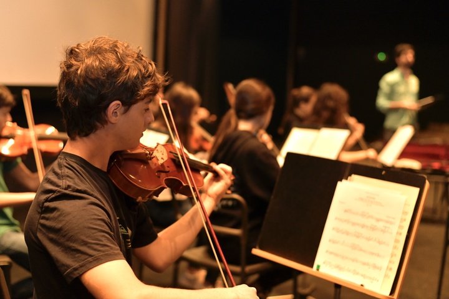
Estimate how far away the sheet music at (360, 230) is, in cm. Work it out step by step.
Edges: (374, 186), (348, 281)
Real size ≈ 30.7 cm
Apparent size = sqrt((374 - 348)^2 + (281 - 186)^2) = 98 px
Focal length ≈ 490 px
Depth = focal length * real size / apparent size = 490 * 30.7 / 98 = 153.5 cm
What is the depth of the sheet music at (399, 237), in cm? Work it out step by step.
Edges: (404, 184), (380, 293)
Real size ≈ 33.0 cm
Apparent size = sqrt((404 - 380)^2 + (293 - 184)^2) = 112 px
Depth = focal length * real size / apparent size = 490 * 33.0 / 112 = 144.4 cm
